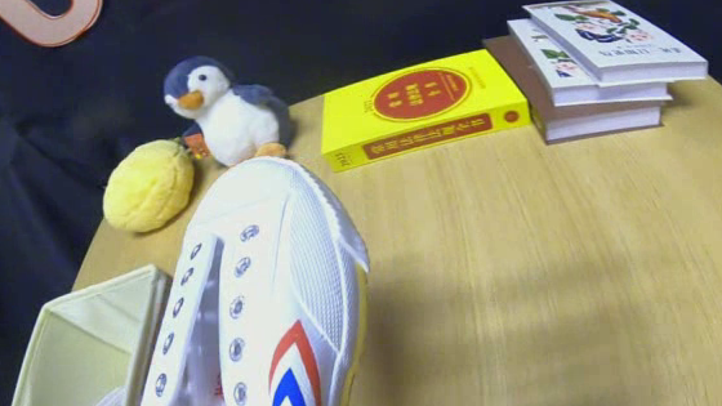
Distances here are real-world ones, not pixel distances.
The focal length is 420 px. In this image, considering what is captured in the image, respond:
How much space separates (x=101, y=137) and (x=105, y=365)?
2.660 feet

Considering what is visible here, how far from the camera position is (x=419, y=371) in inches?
12.61

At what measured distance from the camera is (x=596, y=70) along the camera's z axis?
1.343ft

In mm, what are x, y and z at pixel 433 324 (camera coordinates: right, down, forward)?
(65, 118, 351)

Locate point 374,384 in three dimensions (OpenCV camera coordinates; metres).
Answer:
(0.014, 0.173, 0.325)

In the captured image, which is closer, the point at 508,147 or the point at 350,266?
the point at 350,266

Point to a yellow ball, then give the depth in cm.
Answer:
(148,186), 59.6 cm

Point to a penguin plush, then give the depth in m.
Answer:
(230, 114), 0.591 m

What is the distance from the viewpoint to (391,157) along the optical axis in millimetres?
545

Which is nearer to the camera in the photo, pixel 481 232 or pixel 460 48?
pixel 481 232

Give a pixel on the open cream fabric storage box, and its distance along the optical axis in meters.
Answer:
(75, 362), 0.335 meters

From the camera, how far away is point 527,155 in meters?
0.464

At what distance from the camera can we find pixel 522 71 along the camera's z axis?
0.530 m

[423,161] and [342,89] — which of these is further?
[342,89]

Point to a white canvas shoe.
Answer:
(262, 325)

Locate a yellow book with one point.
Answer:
(422, 107)

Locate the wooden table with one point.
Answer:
[610, 325]

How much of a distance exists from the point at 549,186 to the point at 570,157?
2.29 inches

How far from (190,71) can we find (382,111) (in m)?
0.276

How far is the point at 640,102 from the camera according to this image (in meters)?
0.417

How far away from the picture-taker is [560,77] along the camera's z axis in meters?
0.447

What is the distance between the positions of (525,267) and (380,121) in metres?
0.289

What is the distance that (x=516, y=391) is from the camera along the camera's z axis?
277mm
